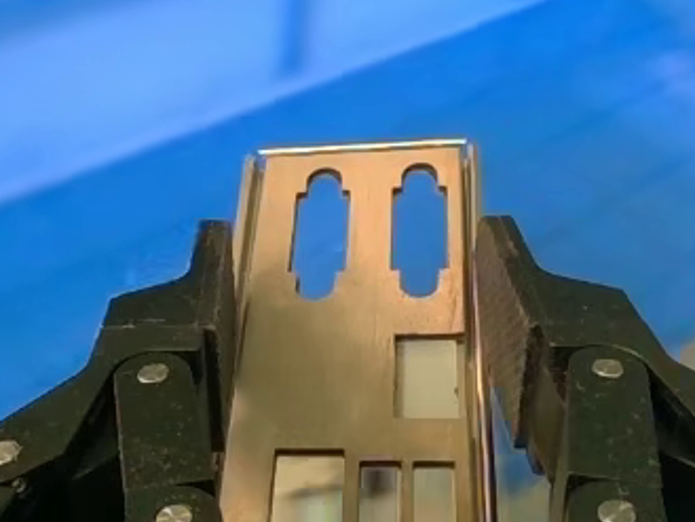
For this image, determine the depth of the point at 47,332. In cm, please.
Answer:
around 28 centimeters
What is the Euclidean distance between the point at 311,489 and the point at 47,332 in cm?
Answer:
around 16 centimeters
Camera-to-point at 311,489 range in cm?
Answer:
around 15 centimeters
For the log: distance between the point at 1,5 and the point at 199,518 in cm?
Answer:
around 22 centimeters
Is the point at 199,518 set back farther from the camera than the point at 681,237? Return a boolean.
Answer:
false
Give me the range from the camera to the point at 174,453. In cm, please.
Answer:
around 10 centimeters
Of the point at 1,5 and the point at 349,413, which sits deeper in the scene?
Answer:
the point at 1,5
